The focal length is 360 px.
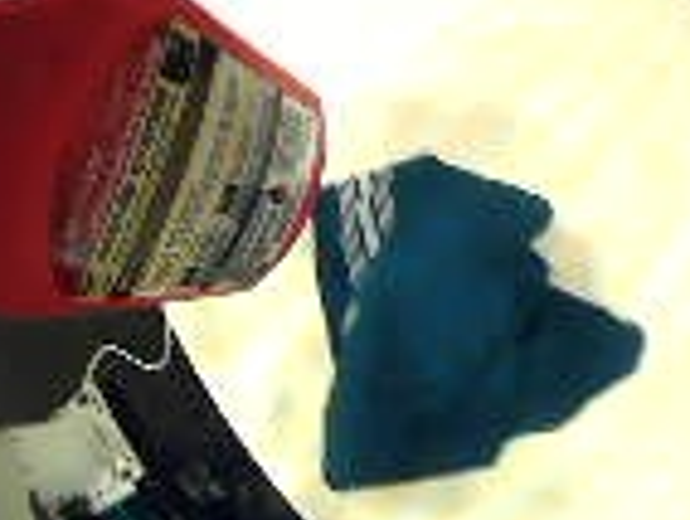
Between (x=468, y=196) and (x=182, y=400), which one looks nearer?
(x=468, y=196)

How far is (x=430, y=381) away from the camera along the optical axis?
1.015 feet

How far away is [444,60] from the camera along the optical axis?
17.01 inches

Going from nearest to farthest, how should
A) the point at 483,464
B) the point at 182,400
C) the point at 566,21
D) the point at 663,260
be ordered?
1. the point at 483,464
2. the point at 663,260
3. the point at 566,21
4. the point at 182,400

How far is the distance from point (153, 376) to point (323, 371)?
42.90 inches

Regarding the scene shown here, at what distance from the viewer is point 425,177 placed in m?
0.399

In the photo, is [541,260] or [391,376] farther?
[541,260]

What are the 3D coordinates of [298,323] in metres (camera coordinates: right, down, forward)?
(-0.055, 0.075, 0.444)

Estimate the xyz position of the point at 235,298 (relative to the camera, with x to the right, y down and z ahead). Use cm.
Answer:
(-13.8, 5.2, 47.0)

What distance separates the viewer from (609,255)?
35.7cm

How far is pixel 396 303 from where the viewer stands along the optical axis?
1.091 feet

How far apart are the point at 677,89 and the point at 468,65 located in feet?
1.032

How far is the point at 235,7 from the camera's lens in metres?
0.545

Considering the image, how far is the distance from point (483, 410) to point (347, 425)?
11.2 cm

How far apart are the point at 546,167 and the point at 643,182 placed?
0.428ft

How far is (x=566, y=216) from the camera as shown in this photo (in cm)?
37.4

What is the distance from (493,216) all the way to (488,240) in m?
0.028

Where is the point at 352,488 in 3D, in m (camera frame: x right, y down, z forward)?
(0.000, 0.192, 0.293)

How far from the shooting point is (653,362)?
33.2 cm

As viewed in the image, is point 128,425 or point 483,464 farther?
point 128,425

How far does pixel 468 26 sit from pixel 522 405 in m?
0.483

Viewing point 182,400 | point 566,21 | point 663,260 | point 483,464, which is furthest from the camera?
point 182,400

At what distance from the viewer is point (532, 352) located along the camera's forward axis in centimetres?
31.2
